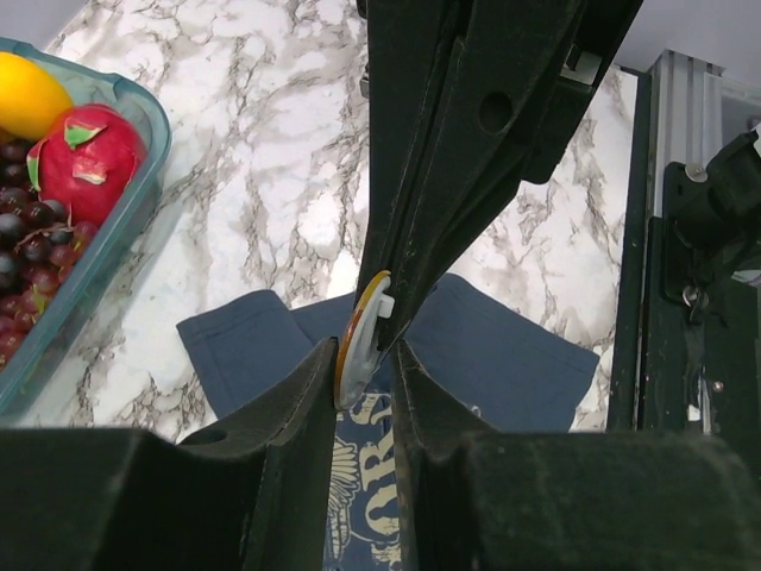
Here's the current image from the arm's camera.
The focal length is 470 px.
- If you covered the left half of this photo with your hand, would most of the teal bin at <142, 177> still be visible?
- no
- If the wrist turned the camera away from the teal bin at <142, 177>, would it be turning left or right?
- right
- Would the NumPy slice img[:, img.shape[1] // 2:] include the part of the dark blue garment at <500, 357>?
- yes
